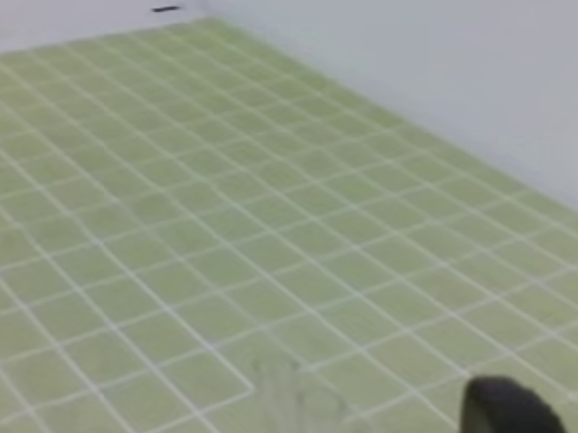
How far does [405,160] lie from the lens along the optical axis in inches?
34.79

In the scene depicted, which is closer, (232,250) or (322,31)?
(232,250)

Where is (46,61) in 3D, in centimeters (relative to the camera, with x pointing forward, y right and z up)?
(99.7, -23.6, 15.1)

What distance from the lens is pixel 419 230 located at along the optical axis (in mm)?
778

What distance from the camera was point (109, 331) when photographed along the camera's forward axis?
2.034ft

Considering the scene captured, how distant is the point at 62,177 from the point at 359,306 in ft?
0.865

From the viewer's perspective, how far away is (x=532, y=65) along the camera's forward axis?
0.840 metres

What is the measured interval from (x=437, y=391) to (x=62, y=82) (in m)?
0.513

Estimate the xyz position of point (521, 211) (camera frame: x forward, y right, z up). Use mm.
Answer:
(825, 179, 4)

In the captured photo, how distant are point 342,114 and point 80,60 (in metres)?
0.266

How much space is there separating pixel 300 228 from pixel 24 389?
266 millimetres

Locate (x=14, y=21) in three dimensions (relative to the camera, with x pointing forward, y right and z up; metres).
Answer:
(1.122, -0.301, 0.215)

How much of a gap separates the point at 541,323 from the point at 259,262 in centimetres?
18.8

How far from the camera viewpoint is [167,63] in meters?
1.026

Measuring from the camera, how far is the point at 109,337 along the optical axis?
0.615 metres

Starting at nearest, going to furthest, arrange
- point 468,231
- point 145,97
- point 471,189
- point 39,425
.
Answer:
1. point 39,425
2. point 468,231
3. point 471,189
4. point 145,97

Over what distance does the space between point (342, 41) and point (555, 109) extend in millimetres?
252

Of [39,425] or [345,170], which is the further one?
[345,170]

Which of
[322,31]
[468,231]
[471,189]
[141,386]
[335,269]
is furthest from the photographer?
[322,31]

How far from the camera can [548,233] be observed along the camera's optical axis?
2.619 feet

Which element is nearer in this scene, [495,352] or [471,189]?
[495,352]

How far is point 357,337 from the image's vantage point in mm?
646

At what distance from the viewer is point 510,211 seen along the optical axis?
2.701 feet
